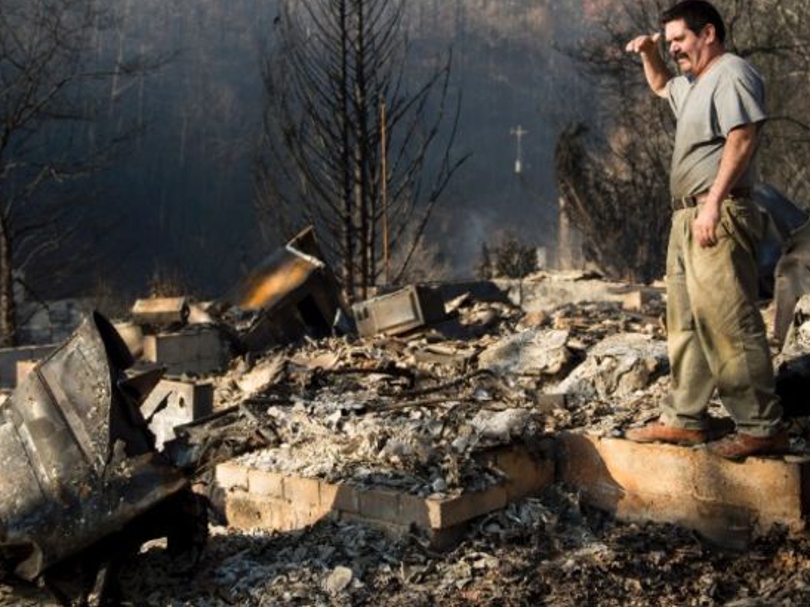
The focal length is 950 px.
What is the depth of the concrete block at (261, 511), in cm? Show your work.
Edges: (222, 510), (294, 516)
True span ≈ 33.3 cm
Apparent span = √((294 - 222)² + (516 - 510)²) = 72 px
Depth = focal length · true span / apparent span = 950 · 33.3 / 72 = 439.4 cm
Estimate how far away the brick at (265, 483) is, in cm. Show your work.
Edges: (248, 480), (283, 486)
True span ≈ 16.3 cm
Apparent span = √((283 - 248)² + (486 - 480)²) = 36 px
Depth = focal length · true span / apparent span = 950 · 16.3 / 36 = 430.1 cm
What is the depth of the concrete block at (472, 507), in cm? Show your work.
Edges: (426, 515), (508, 499)
True span ≈ 33.5 cm
Apparent span = √((508 - 426)² + (515 - 499)²) = 84 px
Depth = focal length · true span / apparent span = 950 · 33.5 / 84 = 378.9 cm
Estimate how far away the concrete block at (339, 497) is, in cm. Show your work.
Edges: (320, 497), (358, 497)
True span ≈ 16.4 cm
Apparent span = 358 - 320 = 38 px
Depth = focal length · true span / apparent span = 950 · 16.4 / 38 = 410.0 cm
